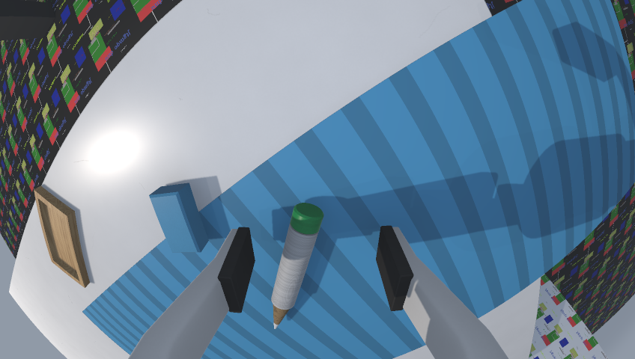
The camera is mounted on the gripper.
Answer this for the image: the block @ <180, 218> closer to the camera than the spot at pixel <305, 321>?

yep

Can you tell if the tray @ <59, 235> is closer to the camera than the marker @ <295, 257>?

nope

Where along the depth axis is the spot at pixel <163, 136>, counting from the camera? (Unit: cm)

13.8cm, roughly.

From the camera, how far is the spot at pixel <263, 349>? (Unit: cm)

Roughly 20.8cm from the viewpoint.

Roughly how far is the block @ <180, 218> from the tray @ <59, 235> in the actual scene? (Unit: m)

It's about 0.202m.

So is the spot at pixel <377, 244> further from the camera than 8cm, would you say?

yep

